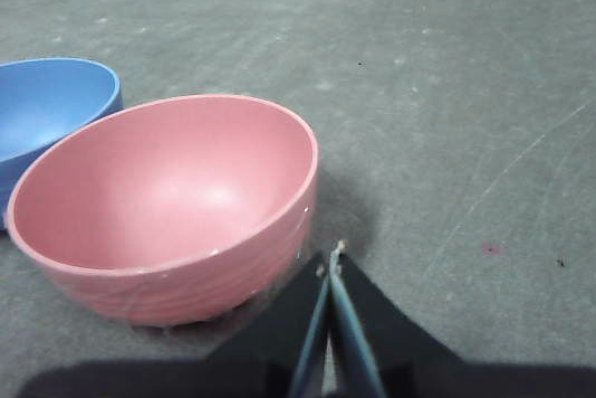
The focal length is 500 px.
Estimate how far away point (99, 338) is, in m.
0.261
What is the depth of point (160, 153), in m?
0.317
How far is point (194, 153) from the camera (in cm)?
32.2
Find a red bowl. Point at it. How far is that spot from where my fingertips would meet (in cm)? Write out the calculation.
Where the fingertips would meet: at (329, 263), depth ≈ 13.4 cm
Red bowl: at (170, 202), depth ≈ 31.7 cm
Forward = object depth − fingertip depth = 31.7 − 13.4 = 18.3 cm
Right of the fingertips ≈ -10.1 cm
Down from the fingertips ≈ -0.3 cm
Straight-line distance = √(forward² + right² + down²) = √(18.3² + (-10.1)² + (-0.3)²) = 20.9 cm
